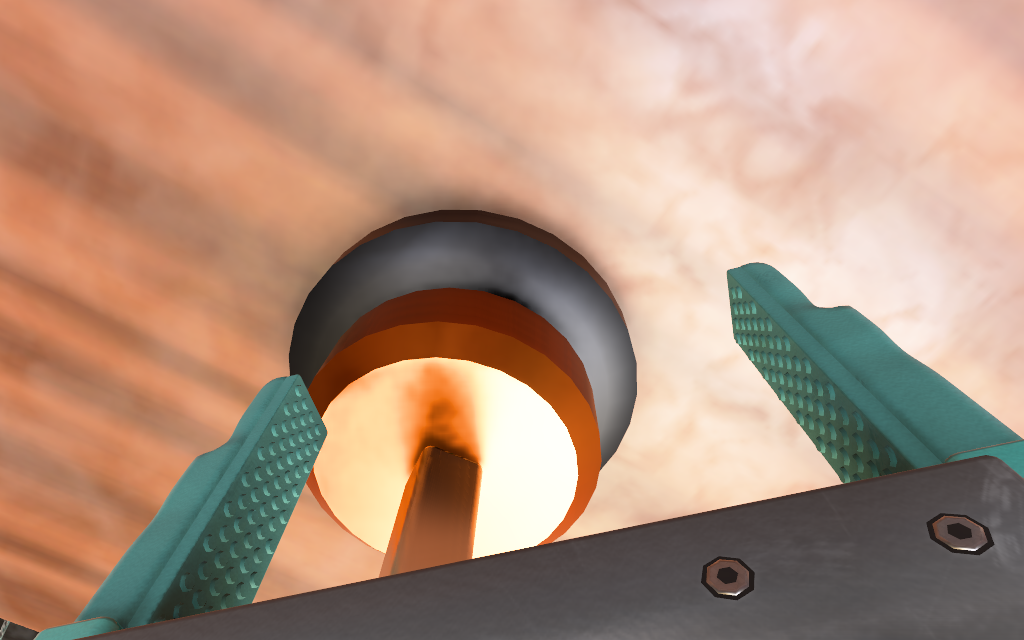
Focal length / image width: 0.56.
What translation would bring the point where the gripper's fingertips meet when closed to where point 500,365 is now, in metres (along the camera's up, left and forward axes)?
(-0.004, 0.004, 0.017)

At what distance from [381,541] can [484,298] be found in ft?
0.29

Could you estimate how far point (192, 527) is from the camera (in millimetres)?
106

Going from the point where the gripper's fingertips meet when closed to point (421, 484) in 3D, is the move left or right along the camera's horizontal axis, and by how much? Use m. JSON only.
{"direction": "left", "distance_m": 0.026}

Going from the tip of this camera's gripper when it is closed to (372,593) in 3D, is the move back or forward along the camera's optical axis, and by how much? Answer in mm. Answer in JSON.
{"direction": "back", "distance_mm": 88}

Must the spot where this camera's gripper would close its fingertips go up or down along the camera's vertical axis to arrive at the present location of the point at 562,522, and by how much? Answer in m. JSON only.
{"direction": "down", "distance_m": 0.058}

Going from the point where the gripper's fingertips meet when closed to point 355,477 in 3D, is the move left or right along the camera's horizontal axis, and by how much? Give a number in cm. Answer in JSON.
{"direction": "left", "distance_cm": 5.1}

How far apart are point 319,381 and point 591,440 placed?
8.6 cm

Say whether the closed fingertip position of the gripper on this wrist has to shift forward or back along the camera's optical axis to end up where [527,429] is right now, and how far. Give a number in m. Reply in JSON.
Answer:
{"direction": "forward", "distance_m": 0.025}

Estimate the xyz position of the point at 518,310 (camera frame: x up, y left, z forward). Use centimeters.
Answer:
(0.3, -0.2, 19.1)

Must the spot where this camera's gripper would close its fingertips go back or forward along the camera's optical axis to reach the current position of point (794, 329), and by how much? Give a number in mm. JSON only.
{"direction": "back", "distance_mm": 41}

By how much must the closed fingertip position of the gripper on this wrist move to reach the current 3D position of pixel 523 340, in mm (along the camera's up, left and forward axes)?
(3, -3, 22)

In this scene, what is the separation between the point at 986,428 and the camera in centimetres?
7.8

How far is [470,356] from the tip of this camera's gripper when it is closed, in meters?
0.02

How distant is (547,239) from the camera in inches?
8.24

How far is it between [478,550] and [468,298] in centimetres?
8.6

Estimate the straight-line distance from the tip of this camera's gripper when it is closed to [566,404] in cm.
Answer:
3.3

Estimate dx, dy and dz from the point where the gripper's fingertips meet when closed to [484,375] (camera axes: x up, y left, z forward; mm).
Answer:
(-7, 9, 18)

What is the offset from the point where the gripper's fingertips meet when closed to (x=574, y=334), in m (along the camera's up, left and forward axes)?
(0.004, -0.022, 0.058)

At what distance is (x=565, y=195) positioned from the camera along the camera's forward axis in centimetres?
21.2
